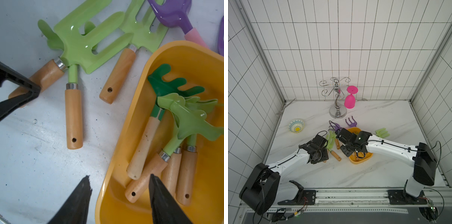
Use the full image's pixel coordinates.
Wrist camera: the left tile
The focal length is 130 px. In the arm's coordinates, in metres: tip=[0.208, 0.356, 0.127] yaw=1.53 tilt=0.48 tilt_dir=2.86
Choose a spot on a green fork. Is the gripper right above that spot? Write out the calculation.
Green fork: at (89, 40)
Going straight down, the gripper lands at: (113, 145)
Offset right in the picture ≈ -0.037 m
Offset up in the picture ≈ 0.146 m
Picture right, in the arm's axes = (cos(yaw), sin(yaw)) = (cos(1.53), sin(1.53)) = (0.041, 0.999)
Picture up, in the arm's axes = (-sin(yaw), cos(yaw)) = (-0.999, 0.041)
Move = offset right × picture right + offset up × picture up = -0.037 × (0.041, 0.999) + 0.146 × (-0.999, 0.041) = (-0.147, -0.031) m
Goal = tip + move = (0.208, 0.356) + (-0.147, -0.031) = (0.061, 0.325) m
Distance to move = √((-0.147)² + (-0.031)²) = 0.150 m
Lined up (within 0.02 m)? 0.150 ≥ 0.02, so no
